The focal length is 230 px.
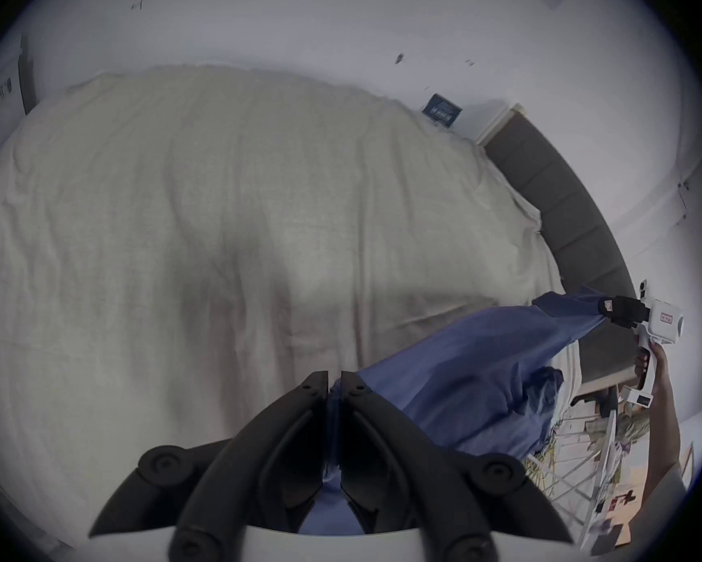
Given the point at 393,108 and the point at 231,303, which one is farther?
the point at 393,108

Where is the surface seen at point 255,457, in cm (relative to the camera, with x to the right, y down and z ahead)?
(-2.5, 4.8, 4.7)

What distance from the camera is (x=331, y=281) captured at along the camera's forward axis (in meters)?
0.27

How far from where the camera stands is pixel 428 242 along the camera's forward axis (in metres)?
0.38

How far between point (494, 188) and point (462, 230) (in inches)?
15.81

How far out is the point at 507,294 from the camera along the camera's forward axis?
43.9 cm

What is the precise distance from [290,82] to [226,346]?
68.9 centimetres

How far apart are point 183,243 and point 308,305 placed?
0.16 metres

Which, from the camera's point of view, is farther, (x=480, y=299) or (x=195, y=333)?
(x=480, y=299)

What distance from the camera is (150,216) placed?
0.658ft

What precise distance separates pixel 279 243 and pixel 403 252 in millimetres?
185

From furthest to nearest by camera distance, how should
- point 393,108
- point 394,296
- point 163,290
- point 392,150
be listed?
point 393,108 > point 392,150 > point 394,296 > point 163,290

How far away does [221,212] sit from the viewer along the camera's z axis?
244 mm

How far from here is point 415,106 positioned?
0.78 m

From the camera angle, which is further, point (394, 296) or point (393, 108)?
point (393, 108)

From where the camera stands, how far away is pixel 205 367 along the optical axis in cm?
17.9

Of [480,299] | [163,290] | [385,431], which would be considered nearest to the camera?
[385,431]

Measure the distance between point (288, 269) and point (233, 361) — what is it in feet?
0.38

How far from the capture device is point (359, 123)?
1.579 ft

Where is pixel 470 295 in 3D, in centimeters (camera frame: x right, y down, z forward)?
(21.7, 2.7, 38.2)

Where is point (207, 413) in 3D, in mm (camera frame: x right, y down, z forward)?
(-130, 124, 163)

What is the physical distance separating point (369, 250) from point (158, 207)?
287mm

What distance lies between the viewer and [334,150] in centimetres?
38.3
